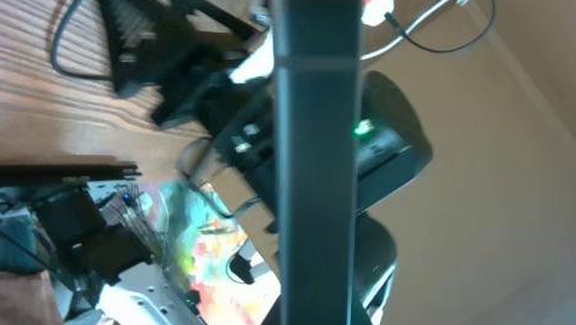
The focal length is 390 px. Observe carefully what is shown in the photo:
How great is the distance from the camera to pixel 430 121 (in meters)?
0.907

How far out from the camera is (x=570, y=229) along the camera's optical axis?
829 millimetres

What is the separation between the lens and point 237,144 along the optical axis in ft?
0.859

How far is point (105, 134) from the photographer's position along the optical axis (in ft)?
1.619

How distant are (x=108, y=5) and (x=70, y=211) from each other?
317 millimetres

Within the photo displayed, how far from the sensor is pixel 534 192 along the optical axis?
0.845 meters

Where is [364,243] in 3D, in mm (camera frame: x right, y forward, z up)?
(54, 270, -56)

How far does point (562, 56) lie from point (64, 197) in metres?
0.866

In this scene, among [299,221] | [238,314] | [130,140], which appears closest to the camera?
[299,221]

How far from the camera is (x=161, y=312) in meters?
0.443

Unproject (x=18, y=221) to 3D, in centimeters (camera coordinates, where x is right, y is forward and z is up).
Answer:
(-31.1, 48.1, -6.9)

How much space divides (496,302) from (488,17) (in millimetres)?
663

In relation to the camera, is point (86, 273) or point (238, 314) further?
point (238, 314)

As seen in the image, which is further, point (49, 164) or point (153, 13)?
point (49, 164)

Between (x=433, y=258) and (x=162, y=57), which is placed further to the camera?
(x=433, y=258)

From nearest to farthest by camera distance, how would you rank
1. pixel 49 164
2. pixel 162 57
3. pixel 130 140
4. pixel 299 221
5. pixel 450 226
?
pixel 299 221
pixel 162 57
pixel 49 164
pixel 130 140
pixel 450 226

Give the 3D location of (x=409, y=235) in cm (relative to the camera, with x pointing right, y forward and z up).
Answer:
(28.9, 90.5, -17.4)

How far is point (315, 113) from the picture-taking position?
0.048 m

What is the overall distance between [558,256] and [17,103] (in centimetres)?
101.1

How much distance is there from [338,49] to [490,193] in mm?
946

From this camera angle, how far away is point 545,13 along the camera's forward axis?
69.2cm

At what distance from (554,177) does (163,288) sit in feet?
2.769

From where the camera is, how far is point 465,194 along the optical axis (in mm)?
879
